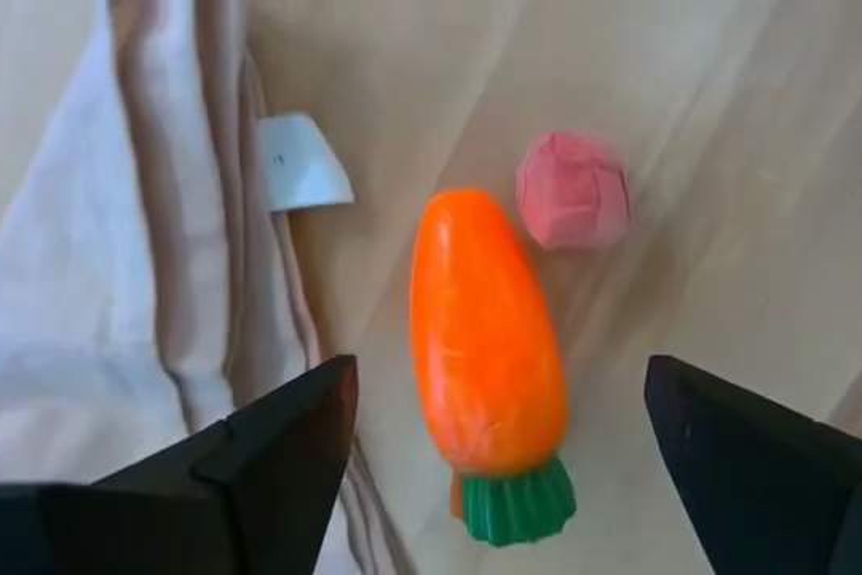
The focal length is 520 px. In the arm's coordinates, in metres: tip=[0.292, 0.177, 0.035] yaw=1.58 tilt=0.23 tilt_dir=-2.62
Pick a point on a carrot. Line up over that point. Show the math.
Carrot: pixel (482, 336)
Spot straight below the gripper: (516, 365)
Gap right in the picture ~ -0.009 m
Gap up in the picture ~ 0.007 m
Picture right, in the arm's axes = (cos(yaw), sin(yaw)) = (cos(1.58), sin(1.58)) = (-0.009, 1.000)
Picture up, in the arm's axes = (-sin(yaw), cos(yaw)) = (-1.000, -0.009)
Move = gap right * picture right + gap up * picture up = -0.009 * (-0.009, 1.000) + 0.007 * (-1.000, -0.009) = (-0.007, -0.009) m
Target = tip + move = (0.292, 0.177) + (-0.007, -0.009) = (0.285, 0.168) m
Length of the move = sqrt((-0.007)**2 + (-0.009)**2) = 0.011 m
Lined up already (within 0.02 m)? 0.011 < 0.02, so yes
